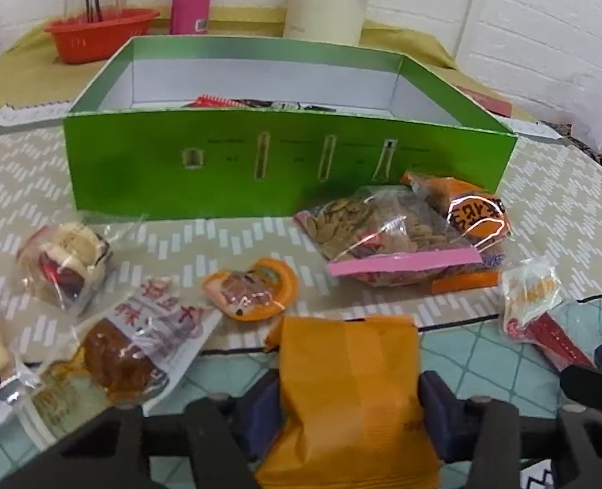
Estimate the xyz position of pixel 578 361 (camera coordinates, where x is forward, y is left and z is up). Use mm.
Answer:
(180, -142, -60)

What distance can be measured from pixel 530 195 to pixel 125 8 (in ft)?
2.255

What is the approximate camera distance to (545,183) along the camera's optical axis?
1.224 feet

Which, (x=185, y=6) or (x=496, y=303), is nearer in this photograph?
(x=496, y=303)

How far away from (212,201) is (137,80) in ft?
0.726

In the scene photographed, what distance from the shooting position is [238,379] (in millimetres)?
168

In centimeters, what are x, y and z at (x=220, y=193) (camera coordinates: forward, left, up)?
(24.2, 4.7, 3.0)

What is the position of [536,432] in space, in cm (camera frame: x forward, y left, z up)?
(8.0, -5.3, -4.3)

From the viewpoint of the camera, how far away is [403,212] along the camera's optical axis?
204 mm

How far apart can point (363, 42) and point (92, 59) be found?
0.488 meters

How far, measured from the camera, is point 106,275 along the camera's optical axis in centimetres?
19.8

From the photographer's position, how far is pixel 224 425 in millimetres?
86

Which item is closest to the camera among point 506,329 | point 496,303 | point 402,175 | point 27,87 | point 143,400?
point 143,400

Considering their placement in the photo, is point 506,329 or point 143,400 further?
point 506,329

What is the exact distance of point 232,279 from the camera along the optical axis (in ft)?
0.633

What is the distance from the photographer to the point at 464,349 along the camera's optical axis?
0.193 m

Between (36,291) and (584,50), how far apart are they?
1194 mm

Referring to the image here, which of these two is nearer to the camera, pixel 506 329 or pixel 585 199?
pixel 506 329

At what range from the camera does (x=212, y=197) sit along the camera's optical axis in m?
0.243

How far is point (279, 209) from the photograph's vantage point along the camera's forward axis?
0.258 meters

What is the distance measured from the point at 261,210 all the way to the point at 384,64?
0.838 feet

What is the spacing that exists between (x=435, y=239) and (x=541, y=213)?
18.0 cm

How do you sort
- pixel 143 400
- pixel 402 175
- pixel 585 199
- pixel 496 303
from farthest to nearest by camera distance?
pixel 585 199, pixel 402 175, pixel 496 303, pixel 143 400
